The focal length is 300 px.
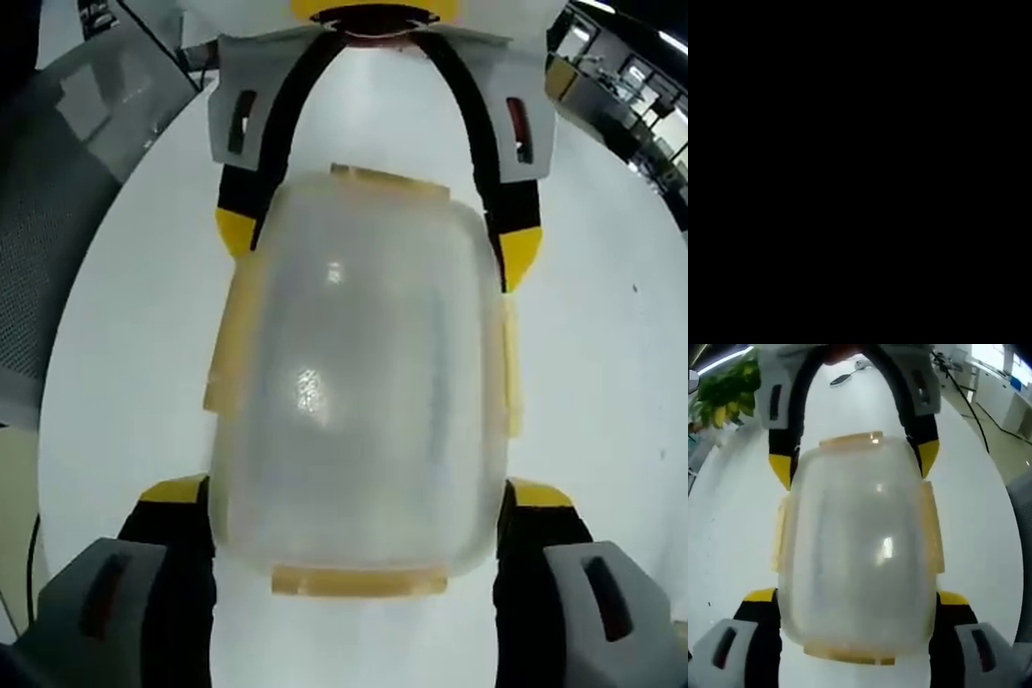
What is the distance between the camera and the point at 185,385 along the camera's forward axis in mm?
163

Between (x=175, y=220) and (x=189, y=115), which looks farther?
(x=189, y=115)

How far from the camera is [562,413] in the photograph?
18.3cm

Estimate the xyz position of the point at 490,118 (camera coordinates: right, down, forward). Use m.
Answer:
(0.047, -0.074, 0.070)

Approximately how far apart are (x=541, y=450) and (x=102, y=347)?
0.316 m

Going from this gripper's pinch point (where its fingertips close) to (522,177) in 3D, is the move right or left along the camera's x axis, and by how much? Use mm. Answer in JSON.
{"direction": "right", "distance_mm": 52}

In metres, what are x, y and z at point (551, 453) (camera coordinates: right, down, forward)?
(0.150, 0.079, 0.173)

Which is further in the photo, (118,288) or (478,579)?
(118,288)

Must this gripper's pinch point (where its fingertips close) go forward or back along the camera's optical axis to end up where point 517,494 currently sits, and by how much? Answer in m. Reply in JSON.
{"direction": "back", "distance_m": 0.043}

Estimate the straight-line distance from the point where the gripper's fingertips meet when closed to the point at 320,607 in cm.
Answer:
10.2

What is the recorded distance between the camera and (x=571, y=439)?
178 millimetres

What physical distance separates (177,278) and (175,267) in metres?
0.010

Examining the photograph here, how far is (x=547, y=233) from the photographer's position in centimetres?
24.2

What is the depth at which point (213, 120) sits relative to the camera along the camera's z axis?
8.5 centimetres

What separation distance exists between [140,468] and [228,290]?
0.416ft

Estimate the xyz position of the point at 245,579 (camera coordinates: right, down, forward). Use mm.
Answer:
(-58, 137, 130)

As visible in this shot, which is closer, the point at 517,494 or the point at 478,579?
the point at 517,494

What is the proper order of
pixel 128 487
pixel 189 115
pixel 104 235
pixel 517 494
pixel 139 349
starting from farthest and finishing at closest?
pixel 189 115
pixel 104 235
pixel 139 349
pixel 128 487
pixel 517 494

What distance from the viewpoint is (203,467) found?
153 mm

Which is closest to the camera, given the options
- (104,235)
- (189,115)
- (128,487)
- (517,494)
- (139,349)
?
(517,494)

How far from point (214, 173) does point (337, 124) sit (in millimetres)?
137

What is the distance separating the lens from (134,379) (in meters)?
0.159

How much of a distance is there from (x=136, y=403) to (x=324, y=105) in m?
0.345

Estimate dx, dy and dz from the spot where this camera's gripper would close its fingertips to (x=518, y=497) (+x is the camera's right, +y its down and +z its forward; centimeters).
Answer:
(4.7, -0.5, -4.4)

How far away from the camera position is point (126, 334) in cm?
16.7

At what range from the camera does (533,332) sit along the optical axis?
0.201m

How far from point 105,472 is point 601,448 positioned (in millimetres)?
376
